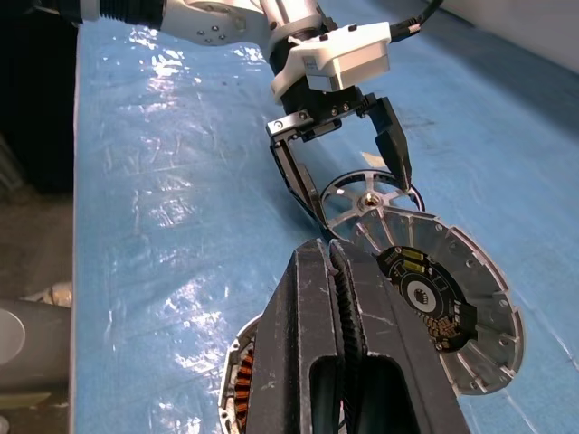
| viewer distance to the surface at <149, 239> | 27.1 cm |
| closest to lens, the surface at <136, 96> or the surface at <547, 313> | the surface at <547, 313> |
| Euclidean distance the surface at <547, 313> to the surface at <293, 21> | 28.6 cm |
| camera depth of the surface at <293, 21> | 26.0 cm |
| the surface at <507, 381> camera range | 13.8 cm |
| the surface at <239, 410> camera range | 17.3 cm |
| dist the surface at <239, 410> to the surface at <112, 192> | 21.5 cm |
| depth at the surface at <112, 192> | 30.3 cm |
